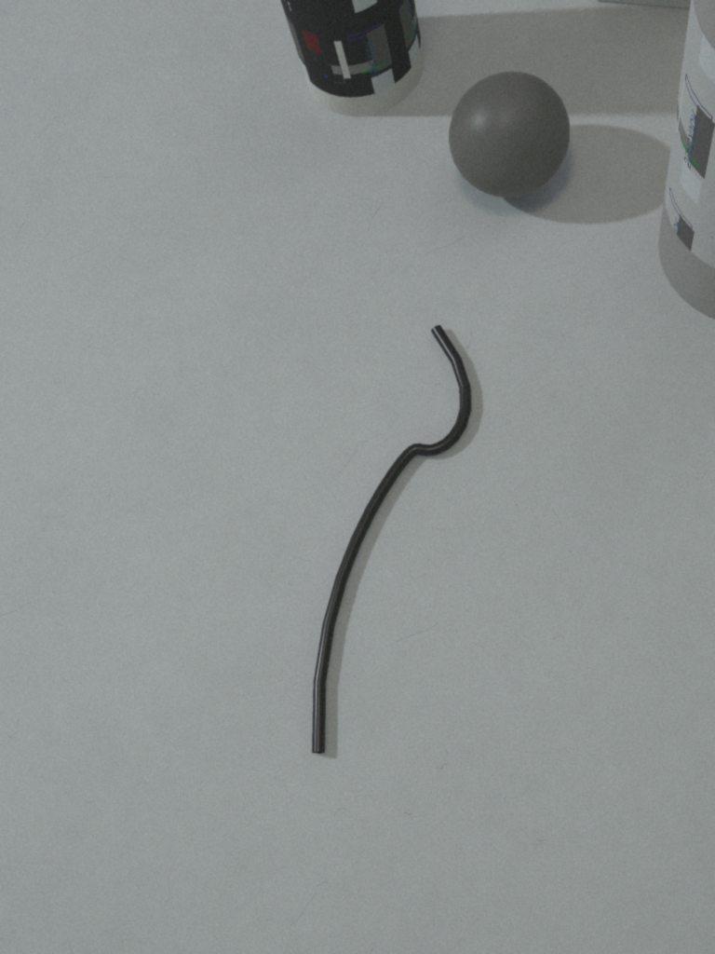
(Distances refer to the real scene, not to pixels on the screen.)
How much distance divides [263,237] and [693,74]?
238 mm

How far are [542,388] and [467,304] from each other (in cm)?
5.7

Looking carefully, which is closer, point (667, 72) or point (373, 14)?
point (373, 14)

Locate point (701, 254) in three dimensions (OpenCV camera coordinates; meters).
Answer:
(0.145, -0.093, 0.458)

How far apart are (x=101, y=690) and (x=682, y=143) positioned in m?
0.333

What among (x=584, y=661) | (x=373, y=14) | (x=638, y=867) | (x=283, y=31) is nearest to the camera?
(x=638, y=867)

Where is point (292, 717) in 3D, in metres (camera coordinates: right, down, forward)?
(-0.028, 0.103, 0.465)

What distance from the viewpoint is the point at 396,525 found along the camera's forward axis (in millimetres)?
487

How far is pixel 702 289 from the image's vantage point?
0.479 m

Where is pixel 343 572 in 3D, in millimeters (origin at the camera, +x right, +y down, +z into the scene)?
(-6, 42, 478)

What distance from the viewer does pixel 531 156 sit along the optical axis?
0.493 m

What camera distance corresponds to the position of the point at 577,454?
1.585 ft

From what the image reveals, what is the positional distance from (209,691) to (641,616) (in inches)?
7.39

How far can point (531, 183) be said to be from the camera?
506 mm

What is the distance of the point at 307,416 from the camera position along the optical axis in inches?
20.22

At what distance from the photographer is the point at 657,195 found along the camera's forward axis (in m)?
0.522

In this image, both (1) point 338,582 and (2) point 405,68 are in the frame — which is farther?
(2) point 405,68

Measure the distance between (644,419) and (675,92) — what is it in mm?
177

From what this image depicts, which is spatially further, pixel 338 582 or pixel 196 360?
pixel 196 360

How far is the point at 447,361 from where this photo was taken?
51.1 cm

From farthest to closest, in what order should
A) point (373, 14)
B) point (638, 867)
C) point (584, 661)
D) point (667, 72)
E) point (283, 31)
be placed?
point (283, 31), point (667, 72), point (373, 14), point (584, 661), point (638, 867)

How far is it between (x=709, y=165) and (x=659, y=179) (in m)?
0.121

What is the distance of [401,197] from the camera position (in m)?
0.547
